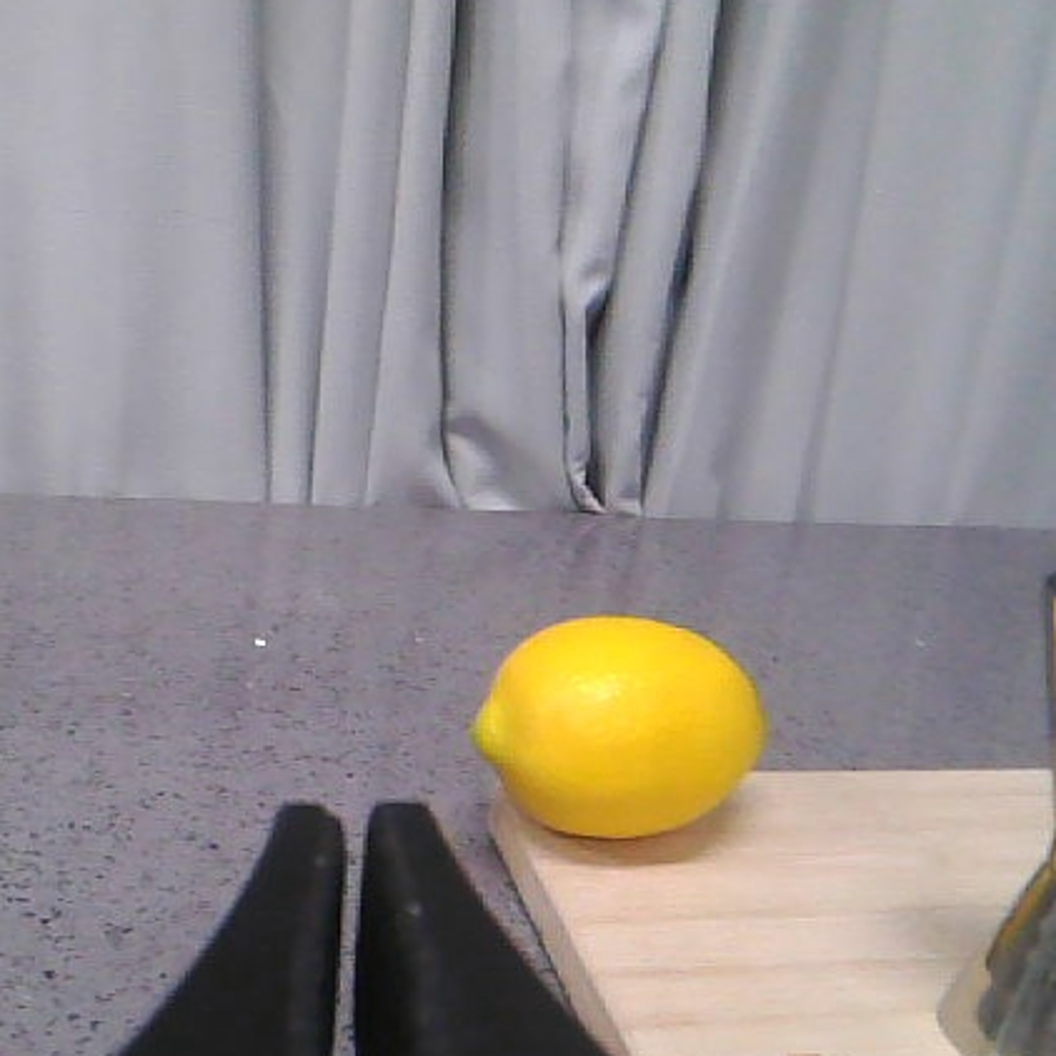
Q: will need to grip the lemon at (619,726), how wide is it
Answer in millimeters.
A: 76 mm.
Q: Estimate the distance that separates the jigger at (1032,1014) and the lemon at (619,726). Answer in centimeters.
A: 11.5 cm.
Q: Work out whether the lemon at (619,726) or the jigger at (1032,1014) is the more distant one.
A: The lemon.
